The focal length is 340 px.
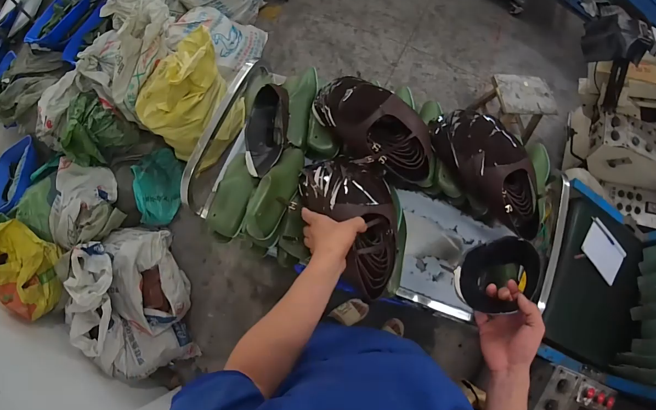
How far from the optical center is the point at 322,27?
2.03 m

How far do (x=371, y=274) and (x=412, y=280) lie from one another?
24.9cm

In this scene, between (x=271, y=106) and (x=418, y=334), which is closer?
(x=271, y=106)

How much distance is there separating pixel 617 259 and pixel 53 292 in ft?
8.30

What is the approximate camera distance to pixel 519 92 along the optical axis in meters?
1.35

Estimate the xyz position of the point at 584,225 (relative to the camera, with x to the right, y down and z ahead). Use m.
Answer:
(0.906, 0.051, 0.939)

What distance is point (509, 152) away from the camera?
68.5cm

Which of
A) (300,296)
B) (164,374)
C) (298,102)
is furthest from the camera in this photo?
(164,374)

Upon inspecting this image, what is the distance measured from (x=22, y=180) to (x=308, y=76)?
1.98 meters

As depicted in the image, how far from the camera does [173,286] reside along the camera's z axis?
136.0 centimetres

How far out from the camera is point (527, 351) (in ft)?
1.30

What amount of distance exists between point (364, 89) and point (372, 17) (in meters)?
1.70

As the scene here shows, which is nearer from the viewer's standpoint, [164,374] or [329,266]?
[329,266]

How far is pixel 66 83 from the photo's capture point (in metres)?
1.41

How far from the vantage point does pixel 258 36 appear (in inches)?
71.74

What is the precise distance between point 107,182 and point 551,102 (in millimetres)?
2351

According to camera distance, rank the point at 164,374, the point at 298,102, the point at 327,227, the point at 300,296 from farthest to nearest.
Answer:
the point at 164,374, the point at 298,102, the point at 327,227, the point at 300,296

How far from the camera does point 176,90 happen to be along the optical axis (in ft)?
3.94

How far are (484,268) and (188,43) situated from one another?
1.38 metres

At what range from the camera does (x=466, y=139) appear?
2.300 feet

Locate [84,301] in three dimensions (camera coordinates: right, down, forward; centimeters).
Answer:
(-100.5, 37.2, 107.9)

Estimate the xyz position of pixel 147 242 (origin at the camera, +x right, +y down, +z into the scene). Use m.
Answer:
(-0.807, 0.155, 1.353)
